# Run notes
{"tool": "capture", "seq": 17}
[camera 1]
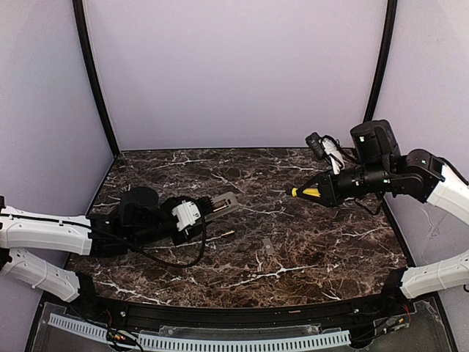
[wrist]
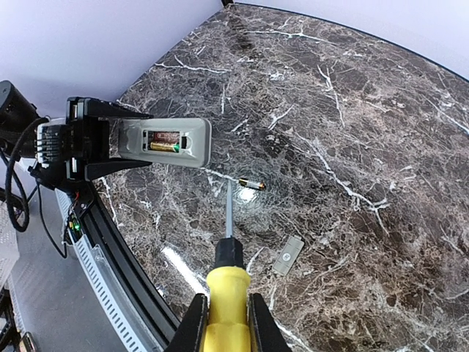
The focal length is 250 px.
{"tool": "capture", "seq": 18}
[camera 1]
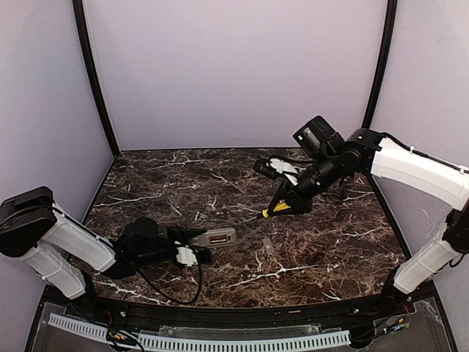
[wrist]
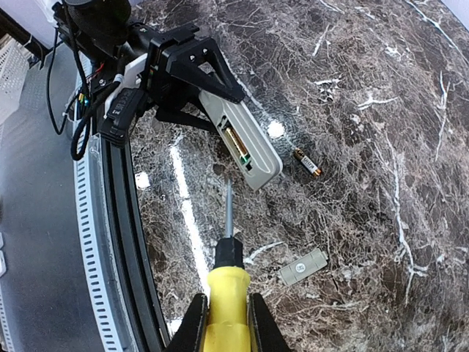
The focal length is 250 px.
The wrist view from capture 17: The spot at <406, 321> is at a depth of 9 inches.
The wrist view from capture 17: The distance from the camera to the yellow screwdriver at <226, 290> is 4 inches.
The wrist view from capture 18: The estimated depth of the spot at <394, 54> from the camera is 12 inches.
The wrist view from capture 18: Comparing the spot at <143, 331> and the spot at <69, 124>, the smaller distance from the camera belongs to the spot at <143, 331>.
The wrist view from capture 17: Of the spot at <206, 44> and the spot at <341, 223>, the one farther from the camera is the spot at <206, 44>.
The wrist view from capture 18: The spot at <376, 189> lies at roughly 11 inches from the camera.
